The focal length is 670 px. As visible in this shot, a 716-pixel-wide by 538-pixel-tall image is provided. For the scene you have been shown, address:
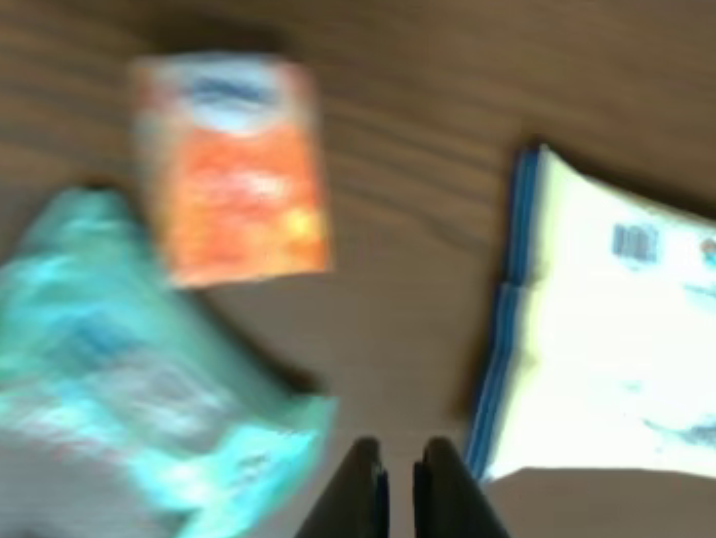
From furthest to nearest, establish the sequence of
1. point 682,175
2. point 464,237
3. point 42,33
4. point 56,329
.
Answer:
1. point 682,175
2. point 464,237
3. point 42,33
4. point 56,329

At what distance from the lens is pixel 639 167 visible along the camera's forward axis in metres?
0.311

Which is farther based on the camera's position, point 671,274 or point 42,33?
point 671,274

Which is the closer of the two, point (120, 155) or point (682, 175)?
point (120, 155)

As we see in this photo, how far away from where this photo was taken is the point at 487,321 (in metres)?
0.291

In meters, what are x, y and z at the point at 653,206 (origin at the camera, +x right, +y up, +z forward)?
(0.142, 0.030, 0.310)

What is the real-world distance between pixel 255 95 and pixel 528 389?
0.560ft

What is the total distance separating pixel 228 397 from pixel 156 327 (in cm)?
3.3

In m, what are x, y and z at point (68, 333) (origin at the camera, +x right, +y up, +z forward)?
(-0.086, -0.019, 0.204)

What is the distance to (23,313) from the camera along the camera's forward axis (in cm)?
20.4

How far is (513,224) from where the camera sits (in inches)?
11.46

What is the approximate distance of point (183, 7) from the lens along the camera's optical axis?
0.238 m

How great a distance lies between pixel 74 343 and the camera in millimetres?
204

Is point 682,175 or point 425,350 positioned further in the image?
point 682,175

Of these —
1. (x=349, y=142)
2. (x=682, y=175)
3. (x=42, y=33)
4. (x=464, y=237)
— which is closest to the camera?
(x=42, y=33)

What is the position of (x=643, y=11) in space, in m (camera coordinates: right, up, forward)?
(0.136, 0.123, 0.305)

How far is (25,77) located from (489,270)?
0.627 feet

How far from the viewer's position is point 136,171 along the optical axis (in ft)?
0.781

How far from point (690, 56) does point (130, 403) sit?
0.972 feet

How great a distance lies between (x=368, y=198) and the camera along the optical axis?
10.54 inches

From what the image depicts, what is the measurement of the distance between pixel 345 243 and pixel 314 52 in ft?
0.246

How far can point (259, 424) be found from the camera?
0.227 metres

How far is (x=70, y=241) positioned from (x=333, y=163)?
9.9 cm
